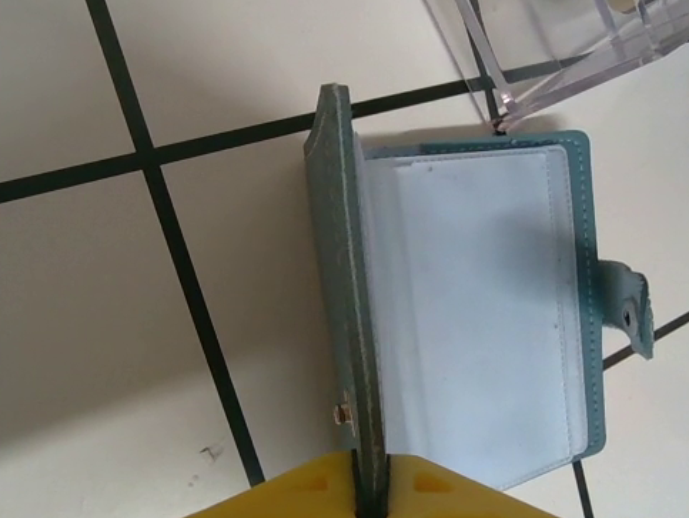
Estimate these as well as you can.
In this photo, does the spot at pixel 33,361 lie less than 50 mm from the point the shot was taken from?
no
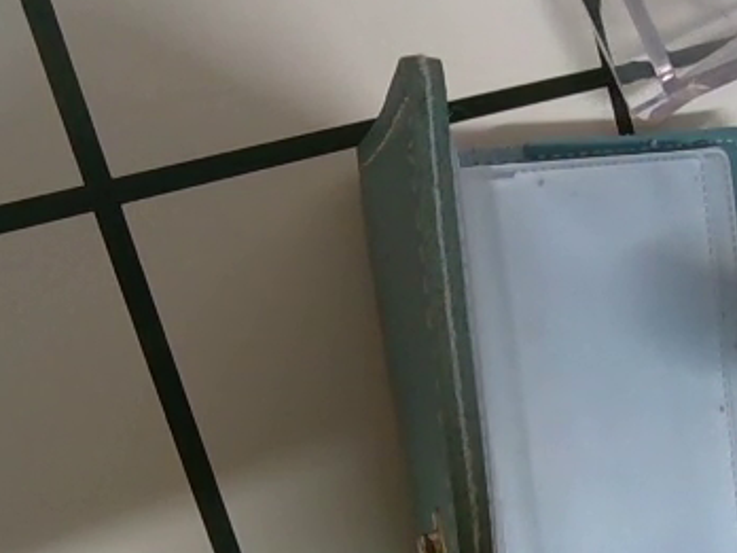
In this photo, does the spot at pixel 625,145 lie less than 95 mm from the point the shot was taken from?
no
